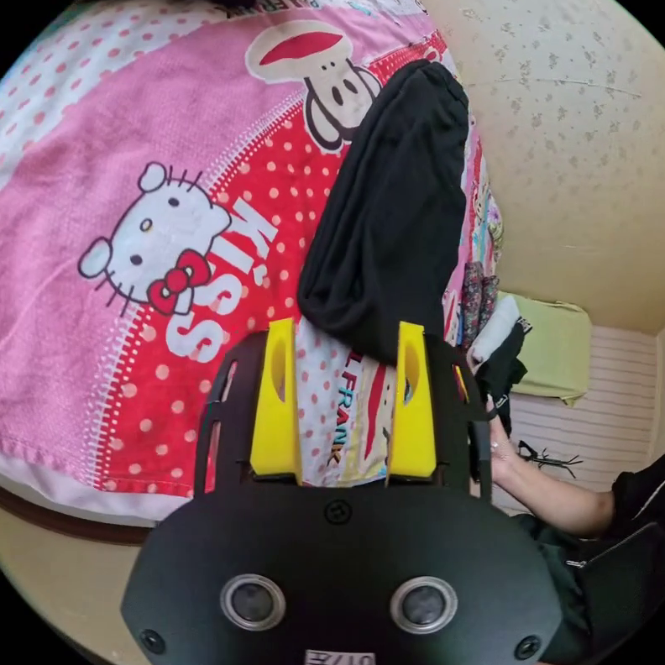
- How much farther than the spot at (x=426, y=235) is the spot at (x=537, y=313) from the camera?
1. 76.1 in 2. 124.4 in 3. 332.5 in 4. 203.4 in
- 1
